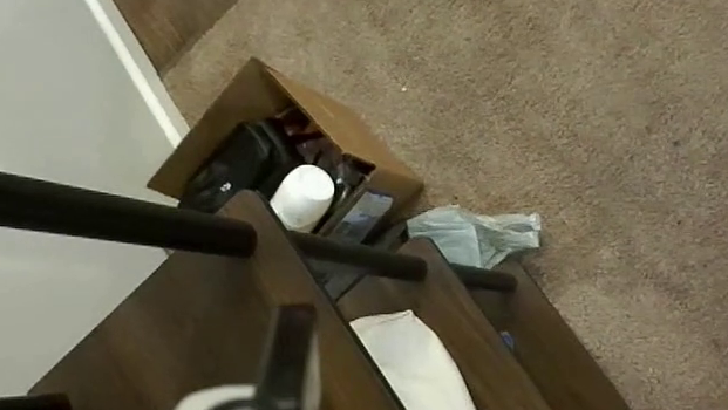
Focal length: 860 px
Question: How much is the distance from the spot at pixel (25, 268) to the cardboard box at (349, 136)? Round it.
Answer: 20 inches

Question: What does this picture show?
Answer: It looks down past dark wooden shelves with black bars to a beige carpet, where an open cardboard box full of items sits by a pale wall with a crumpled pale plastic bag nearby.

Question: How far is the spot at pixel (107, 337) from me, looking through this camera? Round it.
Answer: 29 inches

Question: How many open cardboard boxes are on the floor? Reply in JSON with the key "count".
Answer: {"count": 1}

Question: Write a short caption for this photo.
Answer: A cluttered corner of a carpeted room, seen from above a dark wooden shelf.

